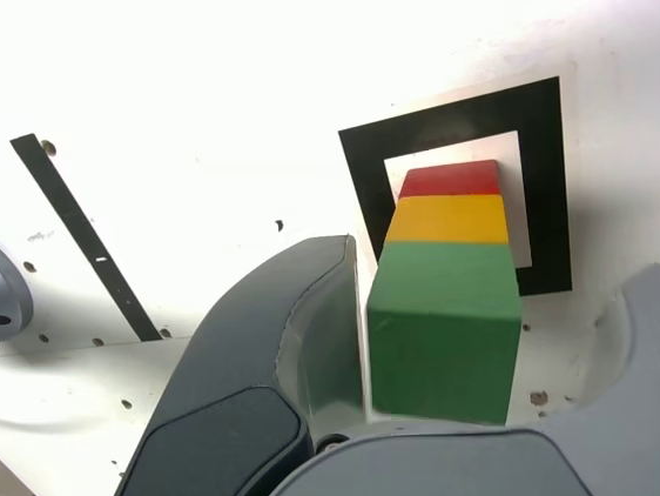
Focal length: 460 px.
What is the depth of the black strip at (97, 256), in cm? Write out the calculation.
True size ≈ 14.8 cm
Edge pixels: (22, 138), (150, 340)
Size in the image = √((150 - 22)² + (340 - 138)²) = 239 px
Distance from the camera = focal length × true size / size in the image = 460 × 14.8 / 239 = 28.5 cm
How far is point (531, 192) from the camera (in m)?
0.214
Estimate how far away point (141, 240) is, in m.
0.280
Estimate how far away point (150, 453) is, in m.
0.067
